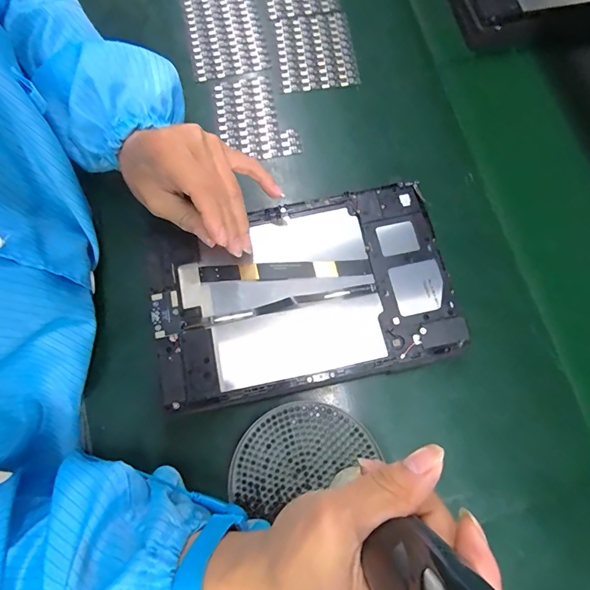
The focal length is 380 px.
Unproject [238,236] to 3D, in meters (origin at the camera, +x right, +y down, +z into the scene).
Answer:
(-0.043, -0.045, 0.294)

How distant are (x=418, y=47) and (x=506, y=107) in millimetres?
119

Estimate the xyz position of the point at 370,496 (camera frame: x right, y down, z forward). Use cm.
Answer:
(3.3, 8.7, 16.6)

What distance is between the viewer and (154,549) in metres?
0.210

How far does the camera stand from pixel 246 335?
0.498 m

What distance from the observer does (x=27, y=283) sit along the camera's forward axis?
0.235 metres

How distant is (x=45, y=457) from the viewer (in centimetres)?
34.2

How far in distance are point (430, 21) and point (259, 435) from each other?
473 millimetres

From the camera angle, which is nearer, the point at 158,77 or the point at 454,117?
the point at 158,77

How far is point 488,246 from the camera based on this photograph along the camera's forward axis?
351 mm

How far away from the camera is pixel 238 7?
1.401 ft

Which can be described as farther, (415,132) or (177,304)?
(415,132)

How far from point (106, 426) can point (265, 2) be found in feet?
1.539

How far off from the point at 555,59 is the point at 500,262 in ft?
1.006

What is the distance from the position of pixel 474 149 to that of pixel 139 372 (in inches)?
14.89

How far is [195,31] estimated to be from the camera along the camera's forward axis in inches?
16.71

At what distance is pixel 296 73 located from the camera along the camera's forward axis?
401 mm

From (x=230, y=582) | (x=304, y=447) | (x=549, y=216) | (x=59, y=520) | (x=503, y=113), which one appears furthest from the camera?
(x=503, y=113)

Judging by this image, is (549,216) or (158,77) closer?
(158,77)

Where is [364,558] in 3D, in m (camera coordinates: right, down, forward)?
(0.029, 0.109, 0.159)

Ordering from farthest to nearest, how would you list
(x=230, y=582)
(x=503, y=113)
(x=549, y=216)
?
1. (x=503, y=113)
2. (x=549, y=216)
3. (x=230, y=582)

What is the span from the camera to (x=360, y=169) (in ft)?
1.256

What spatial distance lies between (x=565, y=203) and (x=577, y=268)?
0.063 meters
